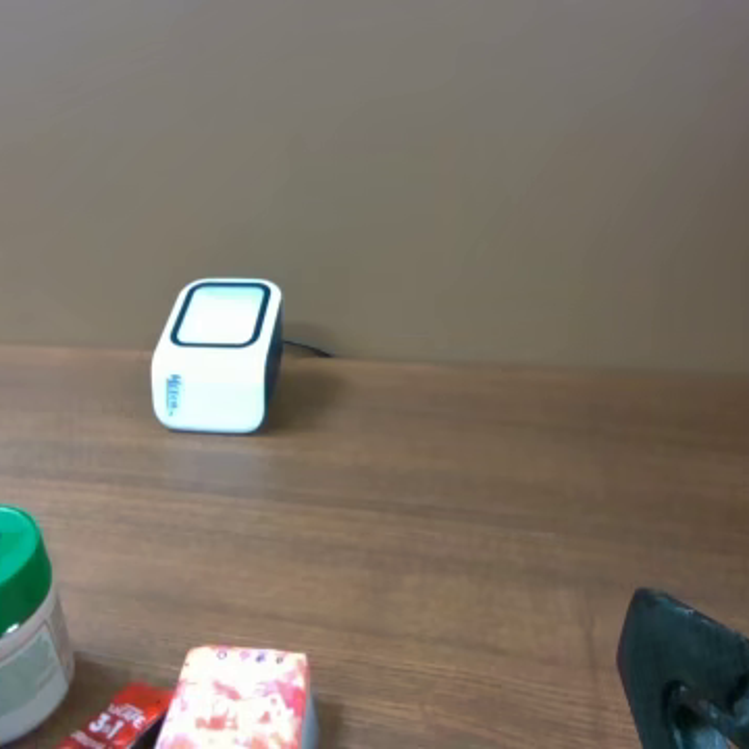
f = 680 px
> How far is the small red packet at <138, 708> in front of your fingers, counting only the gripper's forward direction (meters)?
0.129 metres
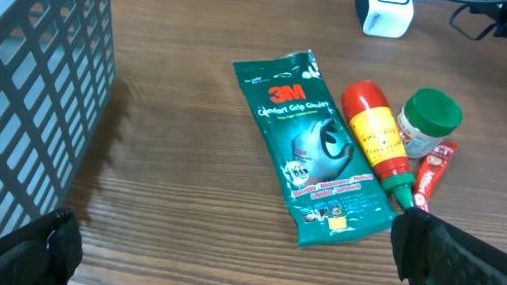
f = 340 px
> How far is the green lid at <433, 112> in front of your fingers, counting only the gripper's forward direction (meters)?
0.308 metres
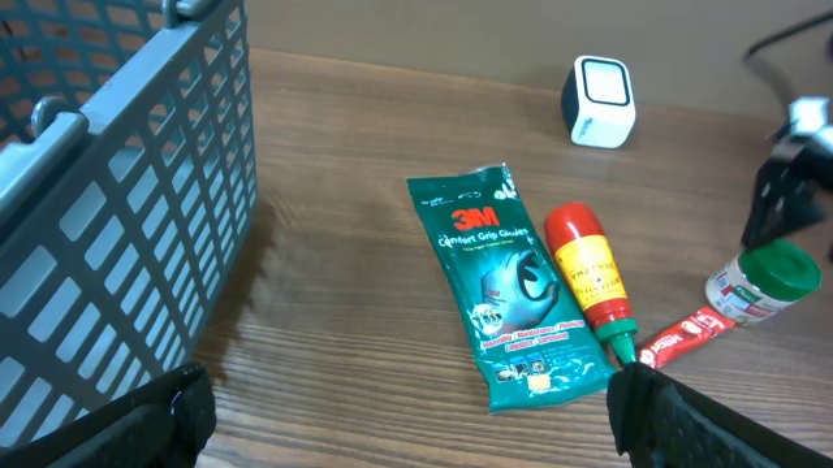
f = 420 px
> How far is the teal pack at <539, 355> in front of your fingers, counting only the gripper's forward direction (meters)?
0.234 metres
